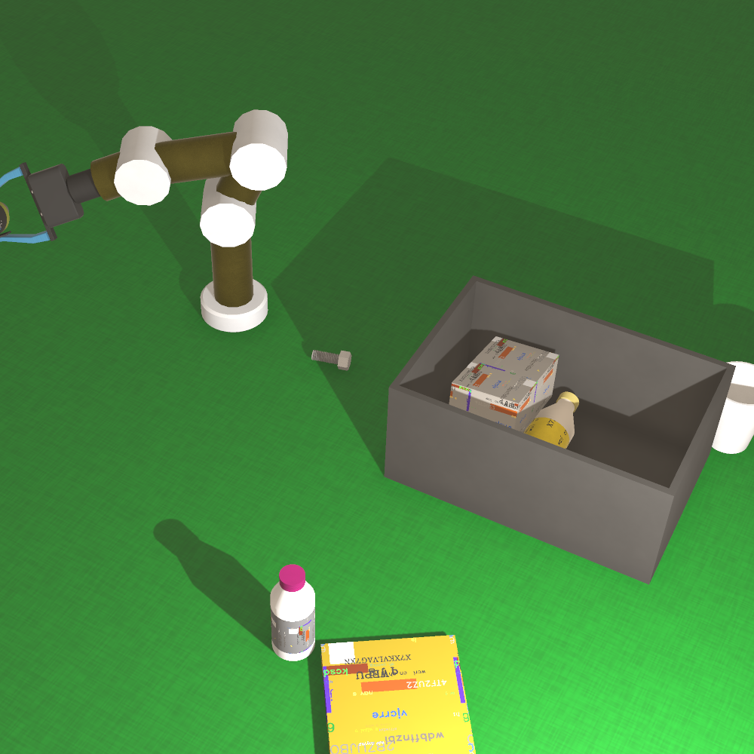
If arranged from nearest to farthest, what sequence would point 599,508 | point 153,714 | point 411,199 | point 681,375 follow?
point 153,714
point 599,508
point 681,375
point 411,199

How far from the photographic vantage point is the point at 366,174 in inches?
91.05

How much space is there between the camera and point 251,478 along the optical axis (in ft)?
5.854

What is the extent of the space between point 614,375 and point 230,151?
614 millimetres

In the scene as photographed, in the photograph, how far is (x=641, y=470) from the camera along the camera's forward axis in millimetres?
1814

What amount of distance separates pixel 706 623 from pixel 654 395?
33.4 centimetres

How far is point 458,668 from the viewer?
5.080ft

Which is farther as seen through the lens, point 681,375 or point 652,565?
point 681,375

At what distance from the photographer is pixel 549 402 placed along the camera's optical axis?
6.253 feet

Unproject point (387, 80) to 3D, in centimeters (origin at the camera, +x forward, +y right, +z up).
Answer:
(254.5, 2.1, 57.5)

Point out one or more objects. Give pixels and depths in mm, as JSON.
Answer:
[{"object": "box", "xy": [506, 383], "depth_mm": 1743}, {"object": "bolt", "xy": [334, 358], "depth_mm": 1938}]

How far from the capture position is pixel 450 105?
8.158ft

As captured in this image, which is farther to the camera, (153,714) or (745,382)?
(745,382)

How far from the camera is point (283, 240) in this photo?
7.115ft

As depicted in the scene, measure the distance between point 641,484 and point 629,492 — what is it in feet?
0.079

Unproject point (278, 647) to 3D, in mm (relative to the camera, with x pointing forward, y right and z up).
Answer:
(1565, -117, -322)

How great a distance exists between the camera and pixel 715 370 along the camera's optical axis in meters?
1.736

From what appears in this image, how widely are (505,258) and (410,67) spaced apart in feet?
2.021
